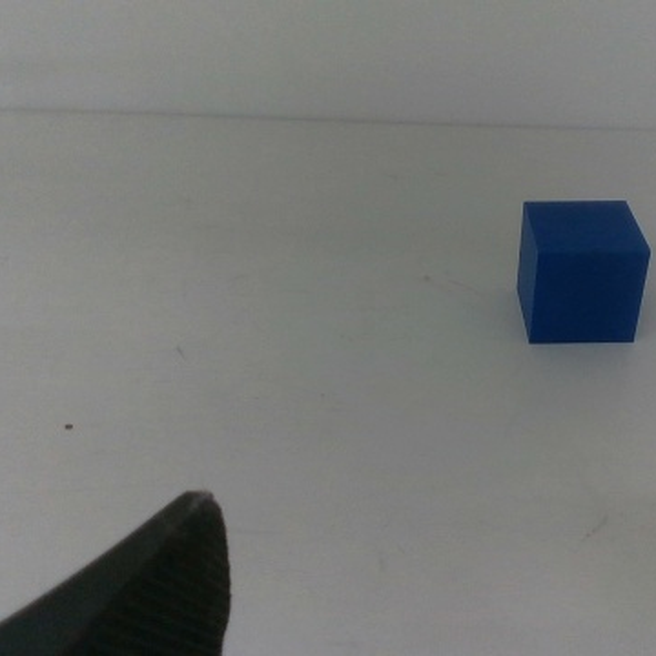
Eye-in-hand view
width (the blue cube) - 6.1 centimetres
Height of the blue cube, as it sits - 5.1 centimetres
